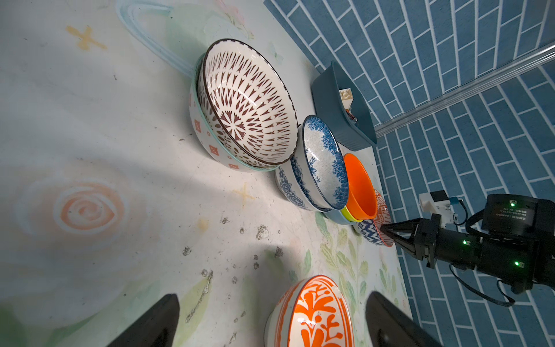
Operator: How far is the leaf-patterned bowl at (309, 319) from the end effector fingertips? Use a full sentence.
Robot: Distance from the claw tips to the leaf-patterned bowl at (309, 319) is estimated at 7.0 inches.
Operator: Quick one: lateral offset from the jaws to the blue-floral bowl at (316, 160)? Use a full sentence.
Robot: The arm's lateral step to align the jaws with the blue-floral bowl at (316, 160) is 2.9 inches to the right.
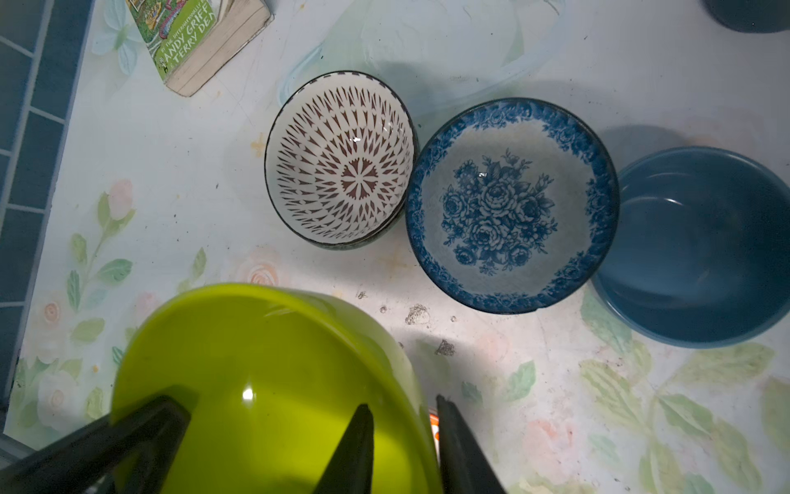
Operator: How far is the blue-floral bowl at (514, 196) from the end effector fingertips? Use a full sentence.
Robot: Distance from the claw tips to the blue-floral bowl at (514, 196) is estimated at 6.3 inches.
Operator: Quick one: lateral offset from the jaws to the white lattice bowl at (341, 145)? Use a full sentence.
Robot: The arm's lateral step to align the jaws with the white lattice bowl at (341, 145) is 1.9 inches to the left.
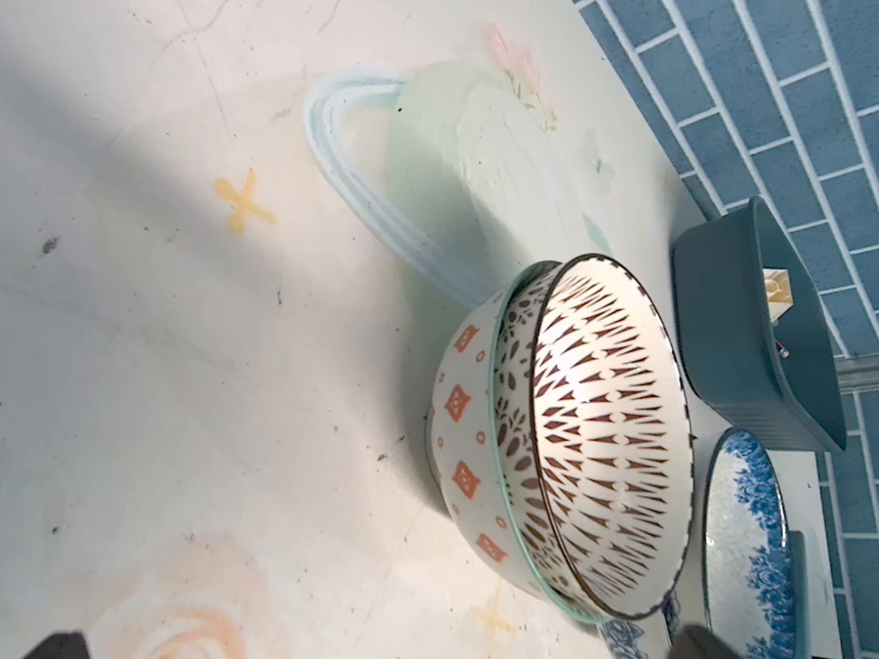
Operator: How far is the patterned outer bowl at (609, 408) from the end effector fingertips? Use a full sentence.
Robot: Distance from the claw tips to the patterned outer bowl at (609, 408) is estimated at 7.4 inches.
